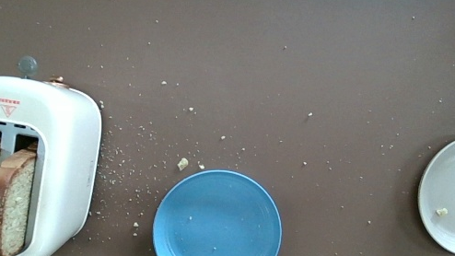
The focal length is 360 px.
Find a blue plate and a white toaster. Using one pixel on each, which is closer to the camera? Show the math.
Blue plate: at (217, 227), depth ~ 56.4 cm
White toaster: at (20, 111), depth ~ 38.9 cm
Compare the depths: 38.9 < 56.4
Answer: white toaster
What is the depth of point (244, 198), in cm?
55.6
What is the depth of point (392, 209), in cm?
57.4
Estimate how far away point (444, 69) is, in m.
0.558
